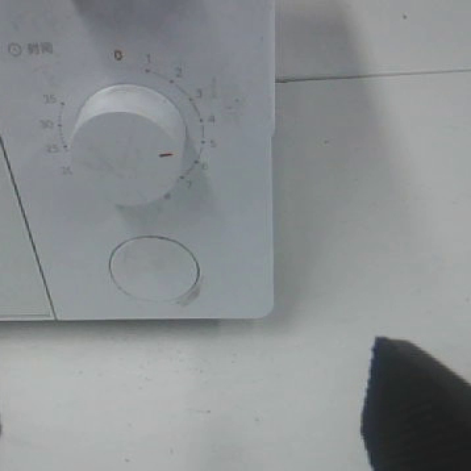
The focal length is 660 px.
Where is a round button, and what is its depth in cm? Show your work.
Pixel: (154, 269)
Endpoints: (111, 269), (199, 269)
Apparent span = 199 − 111 = 88 px
Physical span ≈ 3.5 cm
Distance from the camera = focal length × physical span / apparent span = 660 × 3.5 / 88 = 26.2 cm
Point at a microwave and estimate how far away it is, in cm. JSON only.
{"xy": [16, 120], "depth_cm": 22.0}
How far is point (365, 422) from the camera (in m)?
0.12
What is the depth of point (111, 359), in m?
0.28
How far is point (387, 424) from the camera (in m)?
0.11
